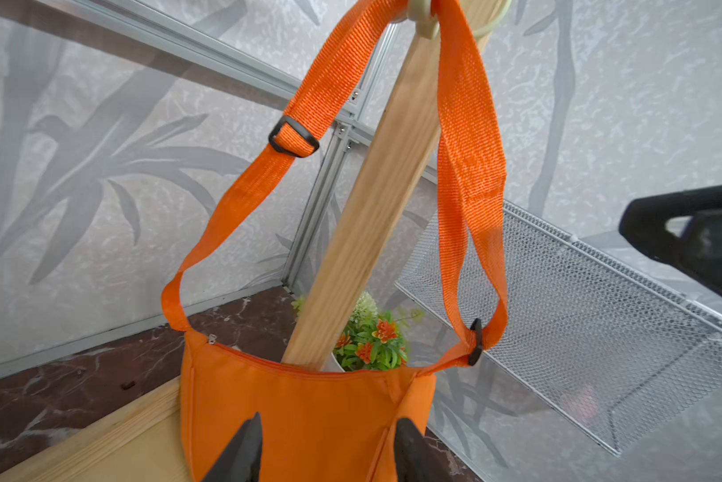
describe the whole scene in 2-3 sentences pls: An orange bag hangs by its adjustable strap from the upper part of a wooden post, with dark gripper fingers near the bottom of the view. Behind it are a plant with orange flowers, a dark marbled surface and a metal mesh panel. The walls are pale grey with a leaf pattern and metal framing.
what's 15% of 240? 15% of 240 is 36.
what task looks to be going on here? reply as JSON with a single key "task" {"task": "hanging an orange bag on a wooden post or taking it off"}
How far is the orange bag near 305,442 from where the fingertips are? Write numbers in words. twenty centimetres
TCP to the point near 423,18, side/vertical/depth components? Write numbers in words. right five centimetres, up thirteen centimetres, forward fourteen centimetres
